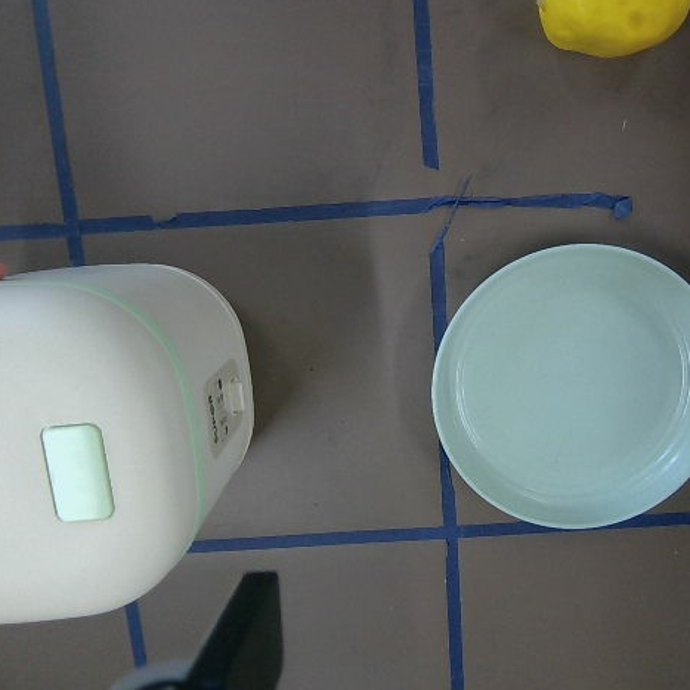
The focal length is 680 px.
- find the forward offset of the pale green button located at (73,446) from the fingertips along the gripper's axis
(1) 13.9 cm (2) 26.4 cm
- (1)
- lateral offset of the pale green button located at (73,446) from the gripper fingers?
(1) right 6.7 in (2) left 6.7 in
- (2)
